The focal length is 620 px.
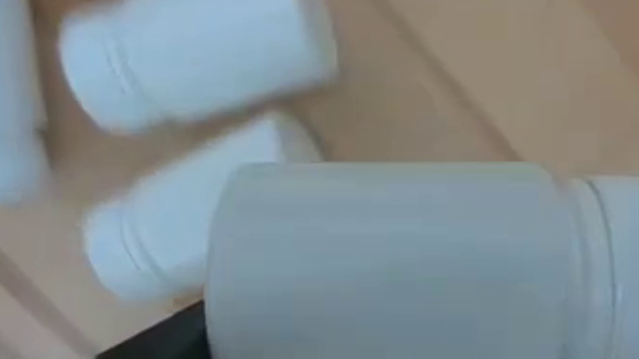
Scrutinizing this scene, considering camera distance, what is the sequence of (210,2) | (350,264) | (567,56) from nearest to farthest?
1. (350,264)
2. (210,2)
3. (567,56)

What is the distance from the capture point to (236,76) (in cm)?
17.2

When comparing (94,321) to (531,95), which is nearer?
(531,95)

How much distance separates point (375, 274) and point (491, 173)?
0.024 metres

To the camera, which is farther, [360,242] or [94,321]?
[94,321]

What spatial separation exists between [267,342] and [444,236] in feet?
0.091

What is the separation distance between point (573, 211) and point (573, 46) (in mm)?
120

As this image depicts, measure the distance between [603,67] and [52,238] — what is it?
200mm

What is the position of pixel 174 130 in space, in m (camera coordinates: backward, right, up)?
(-0.216, -0.048, 0.016)

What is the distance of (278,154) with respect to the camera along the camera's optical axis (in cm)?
17.5

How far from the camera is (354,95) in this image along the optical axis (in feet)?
0.661

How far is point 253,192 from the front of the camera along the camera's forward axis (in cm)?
9.0

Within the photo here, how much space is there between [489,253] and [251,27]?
104 millimetres

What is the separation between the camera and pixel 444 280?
8.0 centimetres

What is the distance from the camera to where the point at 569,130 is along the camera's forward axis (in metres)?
0.191

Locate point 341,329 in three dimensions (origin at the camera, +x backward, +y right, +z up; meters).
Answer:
(-0.082, 0.003, -0.020)

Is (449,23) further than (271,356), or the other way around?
(449,23)

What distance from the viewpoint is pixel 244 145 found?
0.586 feet

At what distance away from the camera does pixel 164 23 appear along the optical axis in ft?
0.560

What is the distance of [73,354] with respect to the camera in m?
0.247

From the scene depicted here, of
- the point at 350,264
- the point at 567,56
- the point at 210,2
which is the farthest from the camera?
the point at 567,56

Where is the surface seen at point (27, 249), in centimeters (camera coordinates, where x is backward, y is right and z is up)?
(-23.8, -10.6, -2.6)

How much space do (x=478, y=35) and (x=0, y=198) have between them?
0.508 ft
